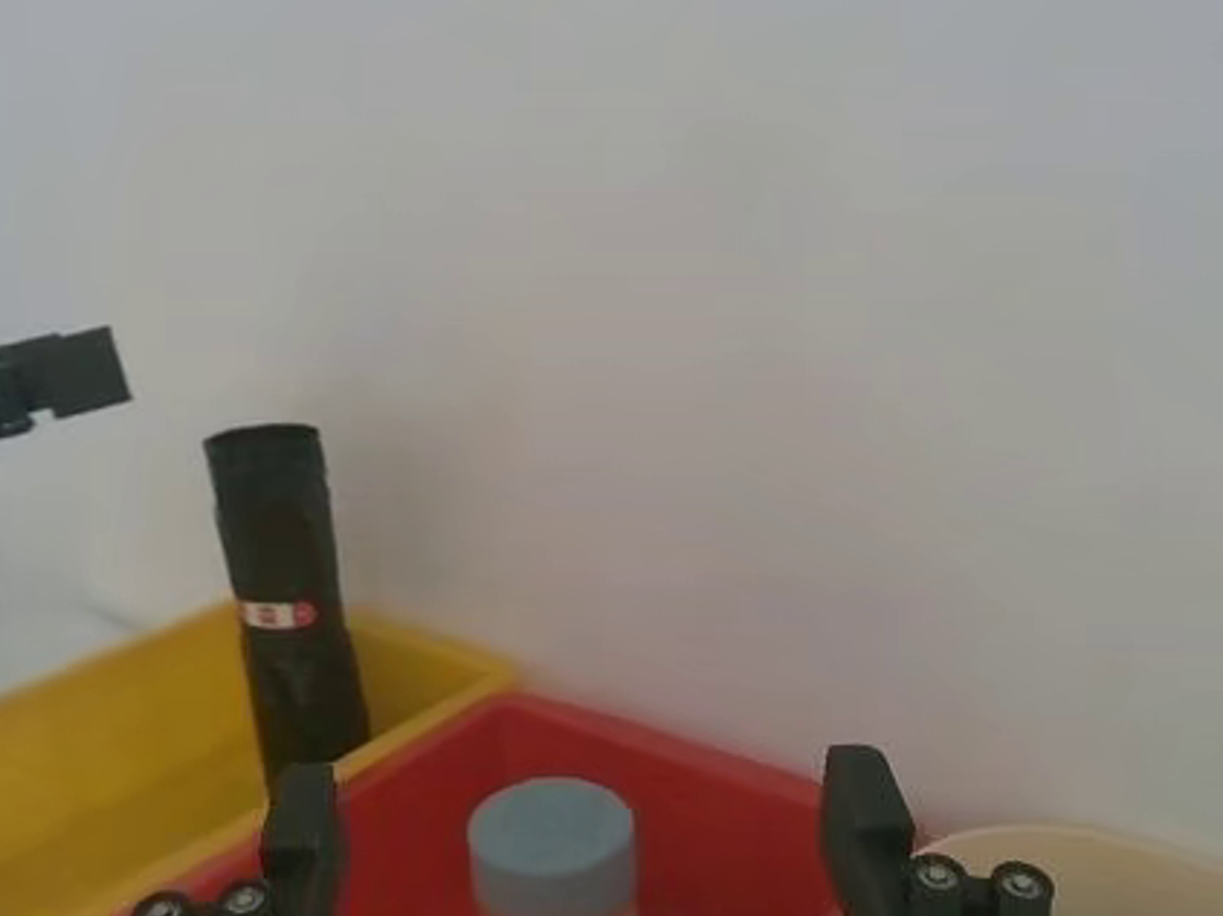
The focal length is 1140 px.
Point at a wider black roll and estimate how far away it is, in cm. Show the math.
Pixel: (270, 482)
Endpoints: (241, 608), (341, 591)
Apparent size = √((341 - 241)² + (608 - 591)²) = 101 px
Physical size ≈ 4.0 cm
Distance = focal length · physical size / apparent size = 1140 · 4.0 / 101 = 45.1 cm
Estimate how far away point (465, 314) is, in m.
0.439
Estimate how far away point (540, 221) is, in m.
0.401
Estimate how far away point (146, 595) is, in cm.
68.3
